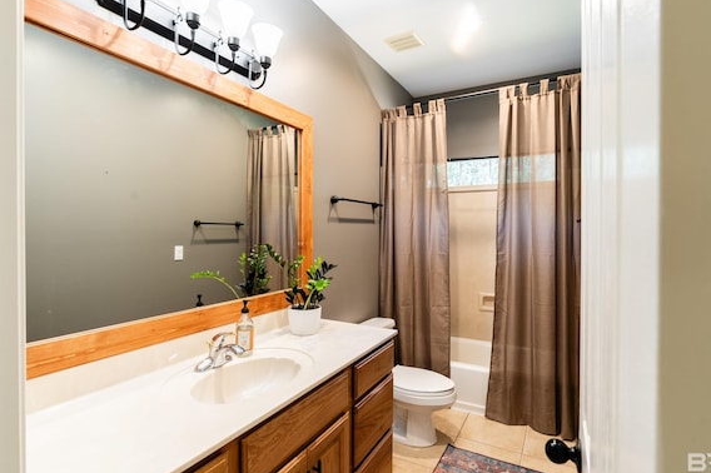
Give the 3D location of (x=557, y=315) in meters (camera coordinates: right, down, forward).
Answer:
(1.42, 0.56, 2.27)

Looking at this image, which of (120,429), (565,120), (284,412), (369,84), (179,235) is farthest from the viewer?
(369,84)

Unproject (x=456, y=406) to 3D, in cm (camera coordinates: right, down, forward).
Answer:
(83, 139, 267)

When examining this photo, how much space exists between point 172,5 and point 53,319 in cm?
119

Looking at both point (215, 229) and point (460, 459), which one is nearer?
point (215, 229)

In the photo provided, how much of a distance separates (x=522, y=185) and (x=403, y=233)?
0.97 m

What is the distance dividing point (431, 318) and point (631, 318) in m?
2.52

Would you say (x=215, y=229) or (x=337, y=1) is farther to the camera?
(x=337, y=1)

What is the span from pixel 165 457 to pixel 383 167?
246cm

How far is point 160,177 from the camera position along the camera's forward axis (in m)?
1.33

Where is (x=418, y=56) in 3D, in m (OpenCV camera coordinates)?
(0.50, -1.41, 2.63)

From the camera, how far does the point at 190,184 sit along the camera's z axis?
4.68ft

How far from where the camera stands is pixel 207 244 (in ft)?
4.90

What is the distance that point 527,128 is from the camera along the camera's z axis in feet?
7.90

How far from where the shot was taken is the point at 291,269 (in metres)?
1.91

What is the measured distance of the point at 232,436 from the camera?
865 millimetres

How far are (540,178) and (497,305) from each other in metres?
0.99

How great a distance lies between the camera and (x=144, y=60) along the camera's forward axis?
1.24 m

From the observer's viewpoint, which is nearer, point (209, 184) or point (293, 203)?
point (209, 184)

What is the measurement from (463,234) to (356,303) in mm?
1400

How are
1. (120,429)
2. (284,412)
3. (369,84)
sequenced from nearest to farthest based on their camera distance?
1. (120,429)
2. (284,412)
3. (369,84)

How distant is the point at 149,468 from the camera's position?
0.73 m

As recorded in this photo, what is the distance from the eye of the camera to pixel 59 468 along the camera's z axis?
2.40 ft
